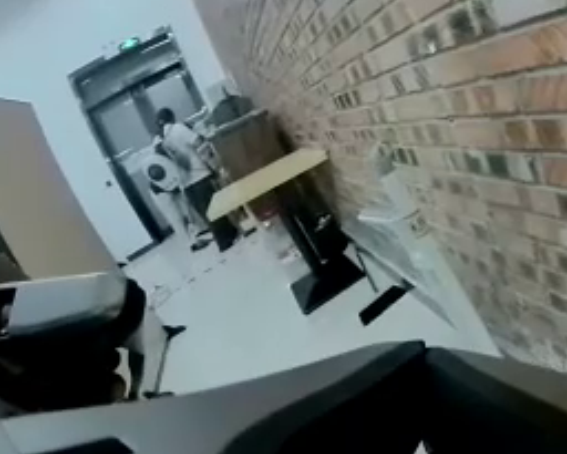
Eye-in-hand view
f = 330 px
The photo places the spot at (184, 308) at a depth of 2.86m.
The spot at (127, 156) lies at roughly 5.94m from the camera.
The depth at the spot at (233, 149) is 2.24m.
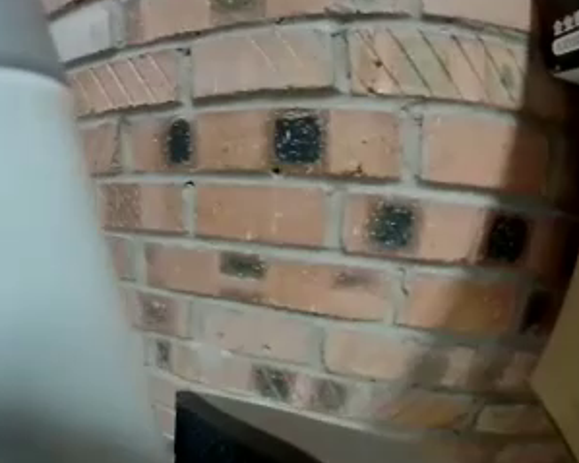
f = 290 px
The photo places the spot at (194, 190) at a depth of 0.24m.
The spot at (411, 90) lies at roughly 0.21m from the camera.
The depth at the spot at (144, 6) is 0.20m.
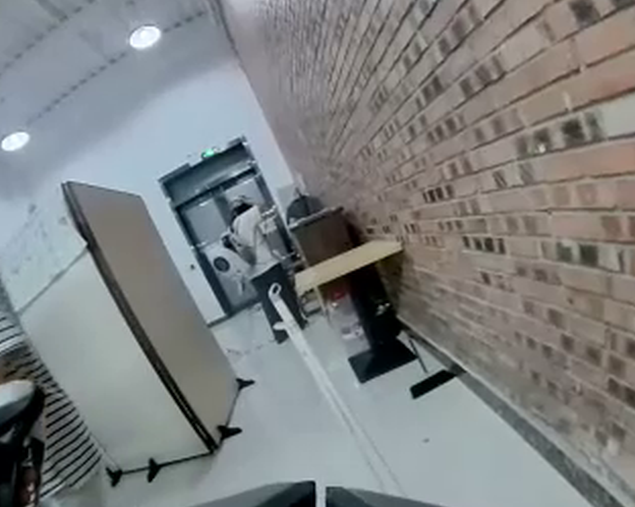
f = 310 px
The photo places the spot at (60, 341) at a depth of 1.52m.
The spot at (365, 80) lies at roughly 1.23m from the camera.
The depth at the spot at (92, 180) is 5.67m.
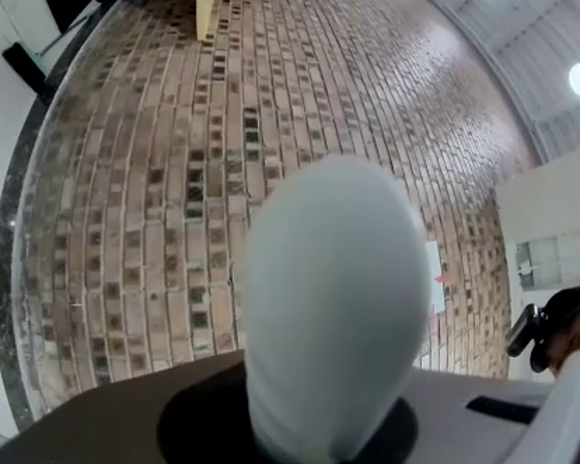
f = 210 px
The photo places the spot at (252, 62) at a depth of 0.75m.
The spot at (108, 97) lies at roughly 0.54m from the camera.
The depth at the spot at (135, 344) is 0.44m.
